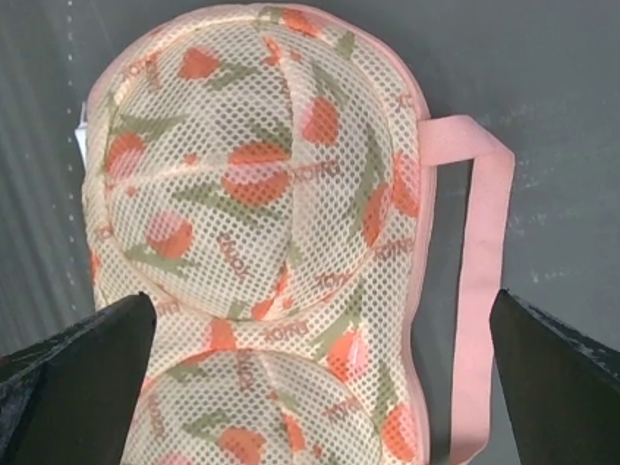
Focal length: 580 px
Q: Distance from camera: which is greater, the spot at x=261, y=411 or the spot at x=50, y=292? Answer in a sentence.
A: Seen from the camera, of the spot at x=261, y=411 and the spot at x=50, y=292 the further one is the spot at x=50, y=292.
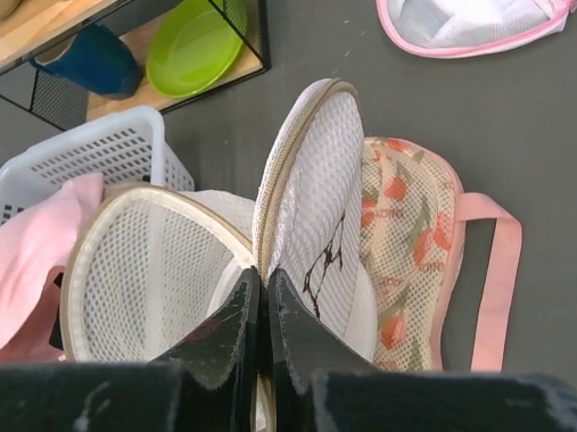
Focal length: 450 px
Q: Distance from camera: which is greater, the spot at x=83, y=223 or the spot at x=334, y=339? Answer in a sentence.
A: Seen from the camera, of the spot at x=83, y=223 and the spot at x=334, y=339 the further one is the spot at x=83, y=223.
